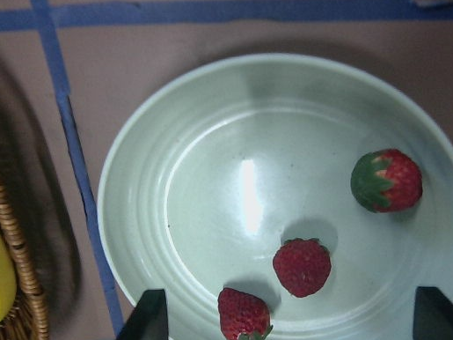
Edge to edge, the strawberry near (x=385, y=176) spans 3.2cm.
